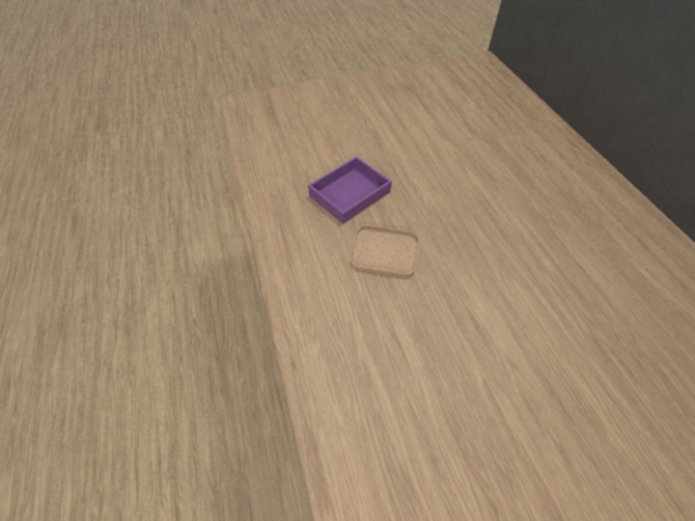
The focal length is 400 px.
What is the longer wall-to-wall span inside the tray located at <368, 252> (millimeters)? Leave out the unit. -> 119
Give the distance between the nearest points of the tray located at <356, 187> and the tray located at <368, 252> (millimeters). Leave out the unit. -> 35
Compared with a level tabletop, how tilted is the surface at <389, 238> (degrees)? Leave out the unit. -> 0
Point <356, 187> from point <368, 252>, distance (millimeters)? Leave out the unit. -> 179
